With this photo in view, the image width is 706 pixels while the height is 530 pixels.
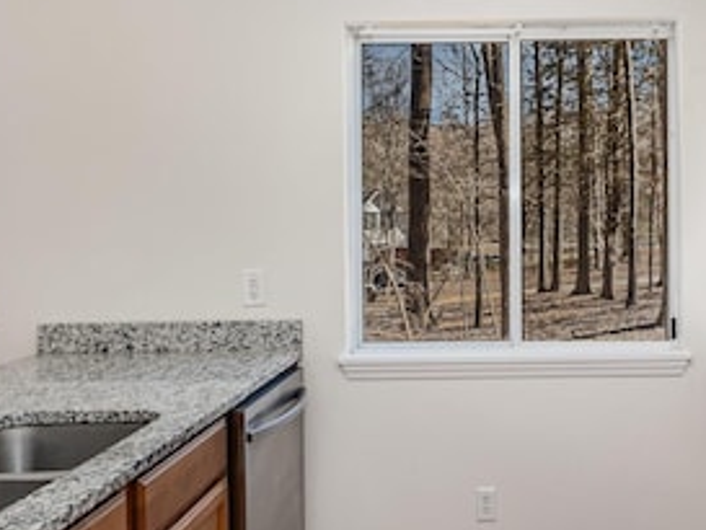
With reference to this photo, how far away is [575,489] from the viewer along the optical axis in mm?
2761

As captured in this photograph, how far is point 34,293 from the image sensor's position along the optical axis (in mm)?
3085

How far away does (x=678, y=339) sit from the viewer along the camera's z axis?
271 cm

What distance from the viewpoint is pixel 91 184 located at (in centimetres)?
304

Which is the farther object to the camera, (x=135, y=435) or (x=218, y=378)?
(x=218, y=378)

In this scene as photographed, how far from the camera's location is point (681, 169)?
2694mm

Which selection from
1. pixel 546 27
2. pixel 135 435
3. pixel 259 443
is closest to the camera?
pixel 135 435

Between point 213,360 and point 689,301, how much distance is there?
5.42ft

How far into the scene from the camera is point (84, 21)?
303 centimetres

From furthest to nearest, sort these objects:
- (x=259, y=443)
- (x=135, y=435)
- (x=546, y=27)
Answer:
(x=546, y=27), (x=259, y=443), (x=135, y=435)

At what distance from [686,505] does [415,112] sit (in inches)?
68.2

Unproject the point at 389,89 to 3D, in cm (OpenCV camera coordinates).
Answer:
(15, -65, 298)

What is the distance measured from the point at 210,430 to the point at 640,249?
164cm

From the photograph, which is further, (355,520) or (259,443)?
(355,520)

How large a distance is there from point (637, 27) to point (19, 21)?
2.19 meters

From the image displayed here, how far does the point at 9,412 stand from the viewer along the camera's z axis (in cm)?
210

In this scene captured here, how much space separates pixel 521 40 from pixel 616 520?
177cm

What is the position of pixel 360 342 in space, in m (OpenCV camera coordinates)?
(0.05, 0.29, 3.02)

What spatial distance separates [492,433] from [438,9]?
60.0 inches

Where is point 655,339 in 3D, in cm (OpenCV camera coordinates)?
(113, 28, 282)

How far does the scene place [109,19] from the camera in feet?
9.88

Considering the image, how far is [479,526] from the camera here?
9.28ft
